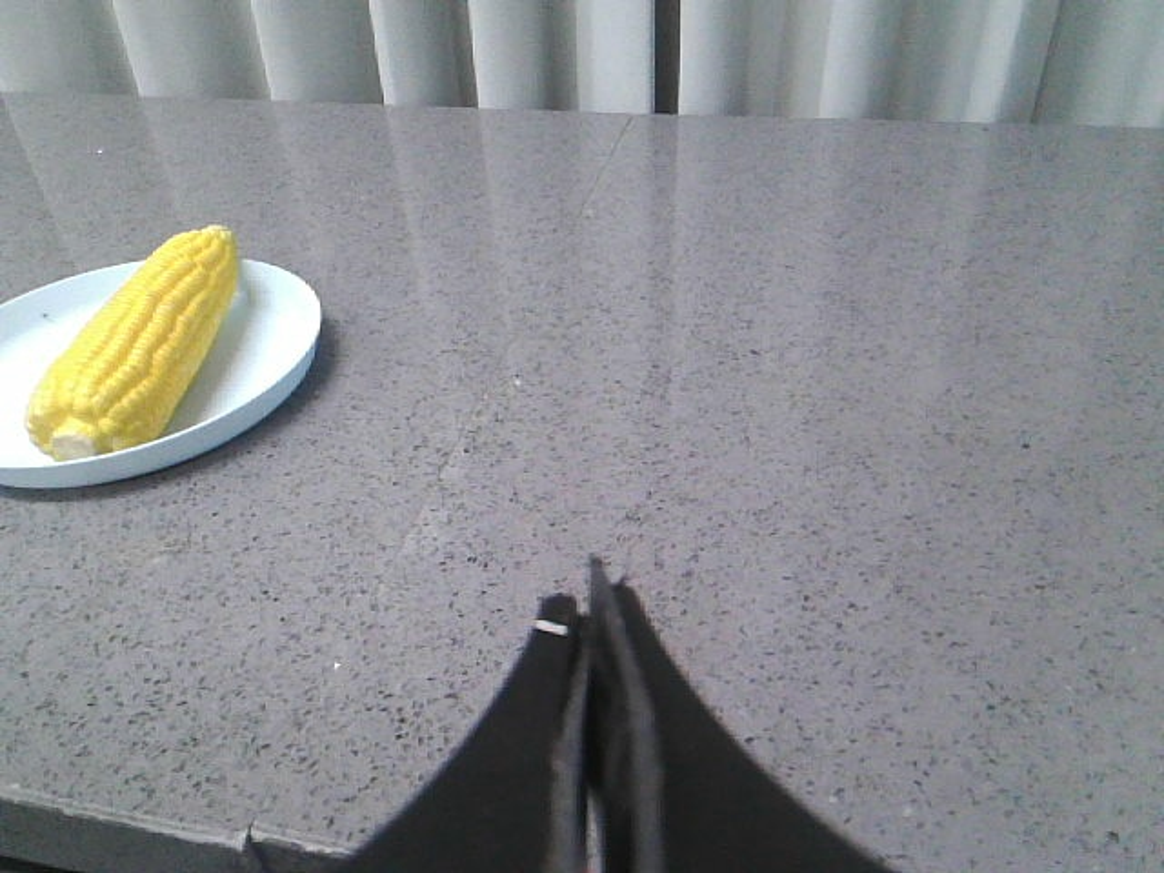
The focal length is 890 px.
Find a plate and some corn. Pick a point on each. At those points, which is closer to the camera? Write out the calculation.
Plate: at (260, 355), depth ~ 45.0 cm
Corn: at (111, 391), depth ~ 36.6 cm
Depths: 36.6 < 45.0
Answer: corn
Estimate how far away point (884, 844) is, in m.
0.243
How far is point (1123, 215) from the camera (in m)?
0.550
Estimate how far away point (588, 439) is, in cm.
39.0
